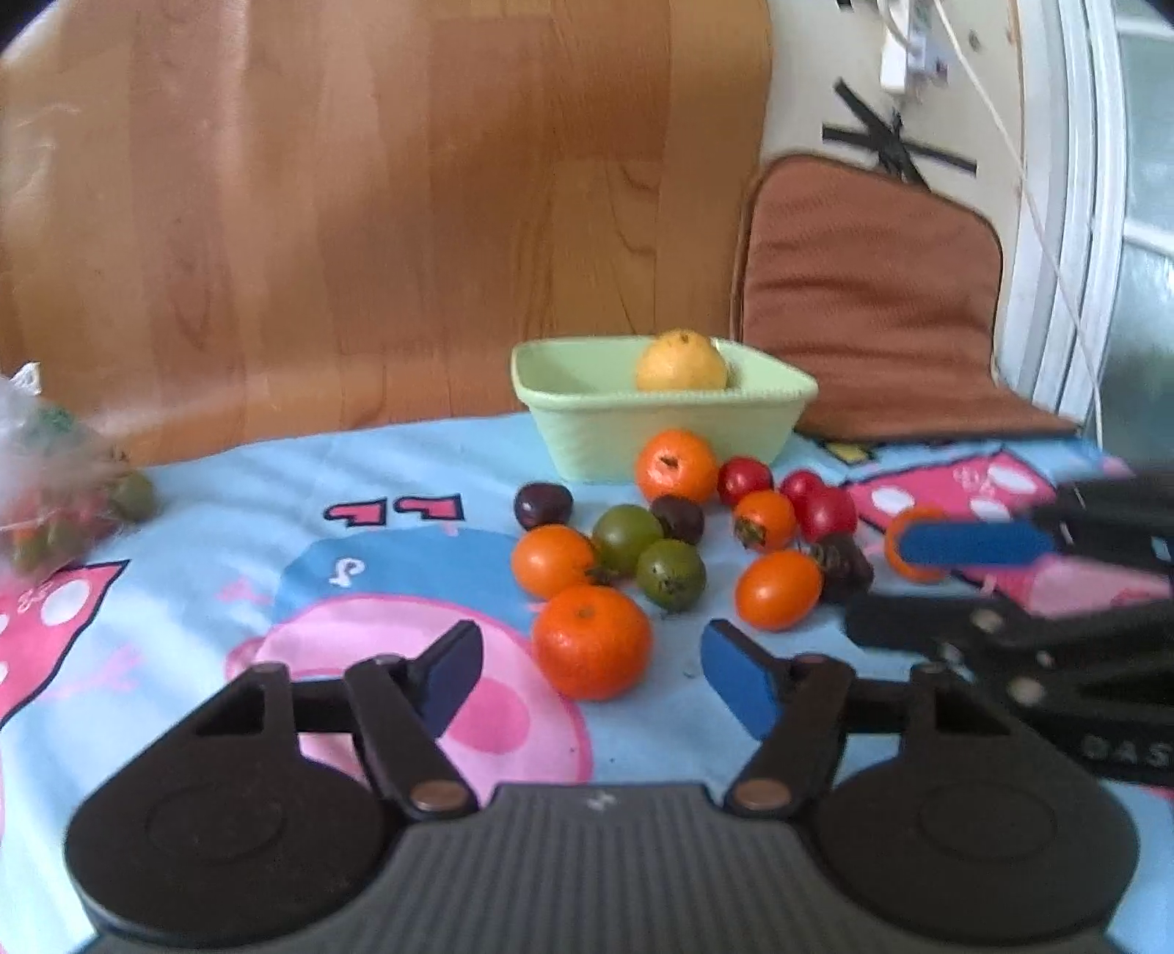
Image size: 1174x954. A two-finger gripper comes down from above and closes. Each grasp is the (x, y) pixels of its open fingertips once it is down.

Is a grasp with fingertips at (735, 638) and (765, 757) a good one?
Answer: No

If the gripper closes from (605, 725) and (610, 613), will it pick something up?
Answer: Yes

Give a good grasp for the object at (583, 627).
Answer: [[471, 646], [715, 666]]

